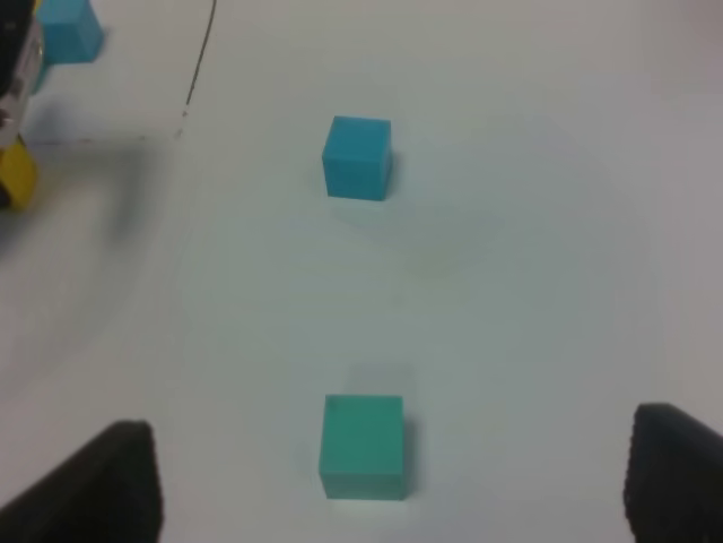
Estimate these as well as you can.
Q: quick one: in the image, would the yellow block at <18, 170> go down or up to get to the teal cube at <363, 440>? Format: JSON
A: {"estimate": "down"}
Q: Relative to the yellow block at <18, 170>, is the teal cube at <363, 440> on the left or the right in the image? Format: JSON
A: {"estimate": "right"}
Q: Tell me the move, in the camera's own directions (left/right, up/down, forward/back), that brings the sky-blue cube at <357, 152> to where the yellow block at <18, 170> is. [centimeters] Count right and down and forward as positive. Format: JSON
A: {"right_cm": -21.7, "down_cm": 0.9, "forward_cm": 1.7}
